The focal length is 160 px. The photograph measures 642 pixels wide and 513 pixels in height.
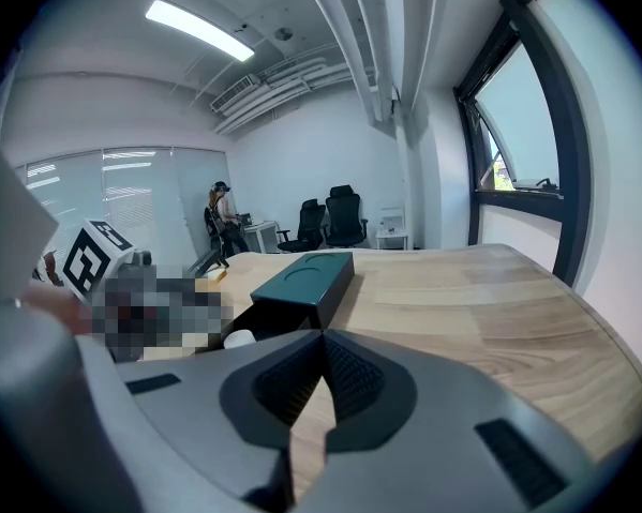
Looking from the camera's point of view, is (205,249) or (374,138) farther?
(205,249)

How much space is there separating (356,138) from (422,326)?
2629 millimetres

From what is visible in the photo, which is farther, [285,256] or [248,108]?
[248,108]

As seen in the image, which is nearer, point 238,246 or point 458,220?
point 458,220

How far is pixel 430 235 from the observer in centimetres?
160.3

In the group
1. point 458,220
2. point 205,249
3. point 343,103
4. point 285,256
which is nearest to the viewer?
point 285,256

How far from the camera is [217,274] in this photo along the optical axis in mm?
607

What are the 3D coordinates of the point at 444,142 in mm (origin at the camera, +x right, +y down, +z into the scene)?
(966, -889, 922)

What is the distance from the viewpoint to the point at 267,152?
2.569m

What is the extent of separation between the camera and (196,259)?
94.07 inches

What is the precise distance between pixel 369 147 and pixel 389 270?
2344mm

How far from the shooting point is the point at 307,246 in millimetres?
2295

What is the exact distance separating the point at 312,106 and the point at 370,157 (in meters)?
1.315

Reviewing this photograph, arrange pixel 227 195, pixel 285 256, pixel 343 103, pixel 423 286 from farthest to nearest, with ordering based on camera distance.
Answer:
pixel 227 195, pixel 343 103, pixel 285 256, pixel 423 286

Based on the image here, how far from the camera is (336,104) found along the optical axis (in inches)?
76.33

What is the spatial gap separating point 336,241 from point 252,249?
6.959 feet

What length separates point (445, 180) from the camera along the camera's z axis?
3.371 feet

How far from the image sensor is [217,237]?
7.455 ft

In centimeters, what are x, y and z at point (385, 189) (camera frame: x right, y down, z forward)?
(94.5, -99.3, 218.3)

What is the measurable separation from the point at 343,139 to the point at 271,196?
158.7cm

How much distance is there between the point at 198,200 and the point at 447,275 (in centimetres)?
332.7

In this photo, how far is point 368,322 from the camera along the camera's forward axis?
274 mm

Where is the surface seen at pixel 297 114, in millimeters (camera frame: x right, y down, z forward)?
(-405, -2383, 2171)
